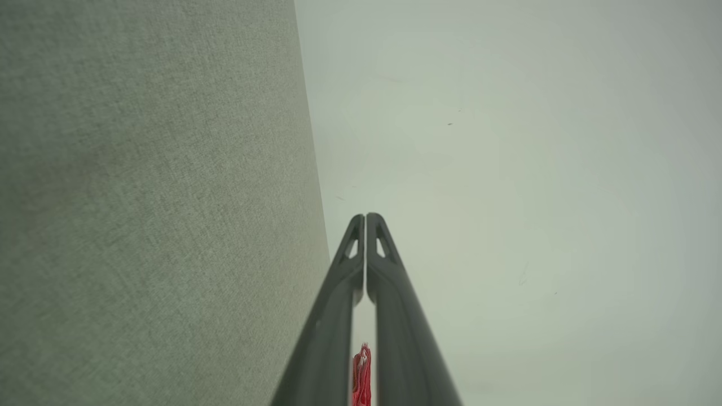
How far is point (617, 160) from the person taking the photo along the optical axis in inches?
15.18

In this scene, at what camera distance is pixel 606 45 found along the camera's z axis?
0.347 metres

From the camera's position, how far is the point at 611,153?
383 mm

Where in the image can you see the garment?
(361, 374)

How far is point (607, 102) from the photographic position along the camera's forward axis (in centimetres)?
36.5

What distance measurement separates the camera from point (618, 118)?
1.211 ft

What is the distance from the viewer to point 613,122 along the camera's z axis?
0.371m

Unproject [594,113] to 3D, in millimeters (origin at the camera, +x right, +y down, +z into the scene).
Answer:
(328, -139, 372)

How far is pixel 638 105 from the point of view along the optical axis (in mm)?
366

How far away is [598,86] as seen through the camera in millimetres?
361
